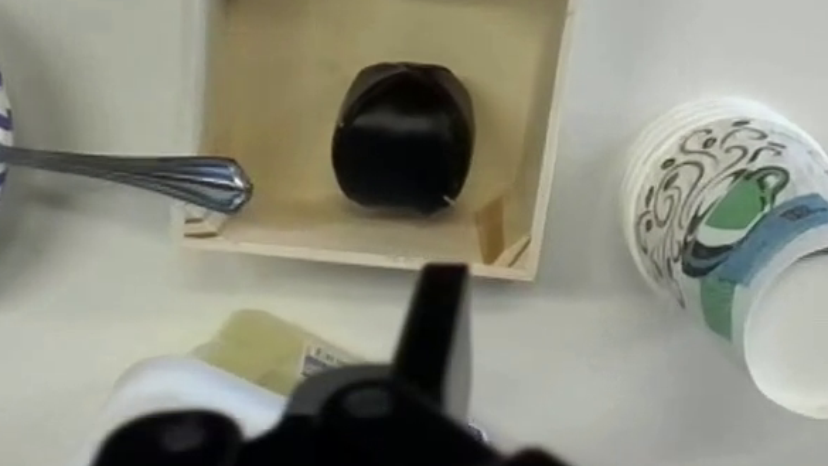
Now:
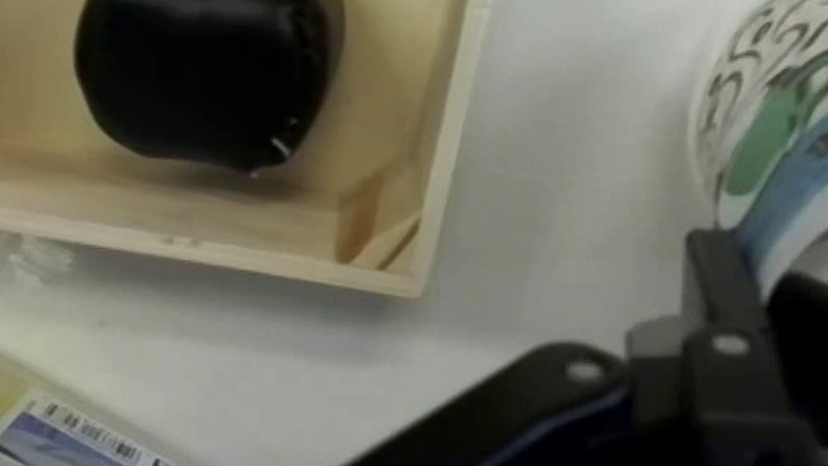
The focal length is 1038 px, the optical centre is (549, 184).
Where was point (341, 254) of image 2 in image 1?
[486, 257]
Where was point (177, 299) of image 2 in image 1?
[381, 282]
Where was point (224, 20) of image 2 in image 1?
[413, 135]
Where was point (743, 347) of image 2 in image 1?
on the gripper
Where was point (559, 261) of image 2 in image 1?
[613, 243]
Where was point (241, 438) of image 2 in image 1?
hidden
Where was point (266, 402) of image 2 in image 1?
hidden
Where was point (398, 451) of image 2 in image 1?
on the gripper
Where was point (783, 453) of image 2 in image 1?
on the gripper
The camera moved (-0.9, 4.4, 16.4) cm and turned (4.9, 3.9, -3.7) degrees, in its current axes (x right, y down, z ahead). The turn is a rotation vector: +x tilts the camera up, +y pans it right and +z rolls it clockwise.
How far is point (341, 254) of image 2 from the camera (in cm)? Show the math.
Same point in image 1: (486, 257)
Lens distortion: small
With the camera's turn undone = (486, 257) rotated by (-4.9, -3.9, 3.7) degrees = (406, 341)
Disparity in y = 341 - 254 = 87 px
Pixels from centre = 341 - 184 = 157 px
Depth = (focal length · move down - pixels from centre · move ahead) / disparity = (1038 · 4.4 - 157 · 16.4) / 87 = (4567.2 - 2574.8) / 87 = 1992.4 / 87 = 22.9 cm
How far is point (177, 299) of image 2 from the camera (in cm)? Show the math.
Same point in image 1: (381, 282)
Lens distortion: small
With the camera's turn undone = (381, 282) rotated by (-4.9, -3.9, 3.7) degrees = (296, 361)
Disparity in x = 296 - 177 = 119 px
Pixels from centre = 296 - 549 = -253 px
Depth = (focal length · move right - pixels from centre · move ahead) / disparity = (1038 · (-0.9) - (-253) · 16.4) / 119 = (-934.2 - (-4149.2)) / 119 = 3215 / 119 = 27.0 cm
